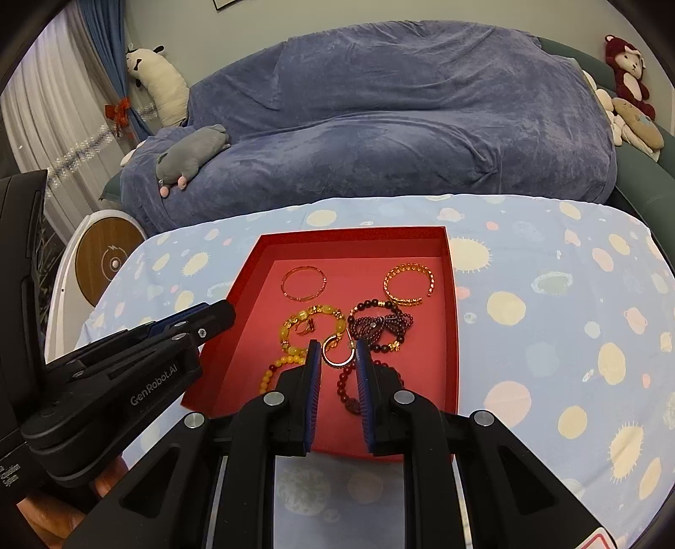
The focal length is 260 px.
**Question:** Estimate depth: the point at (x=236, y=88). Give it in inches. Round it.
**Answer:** Close to 43 in.

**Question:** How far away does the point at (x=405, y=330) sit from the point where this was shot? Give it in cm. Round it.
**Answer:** It's about 25 cm away.

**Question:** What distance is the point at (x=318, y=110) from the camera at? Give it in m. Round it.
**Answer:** 1.01 m.

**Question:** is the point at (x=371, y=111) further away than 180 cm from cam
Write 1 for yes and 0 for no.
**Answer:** 0

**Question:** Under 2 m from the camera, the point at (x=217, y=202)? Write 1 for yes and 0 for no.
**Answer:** 1

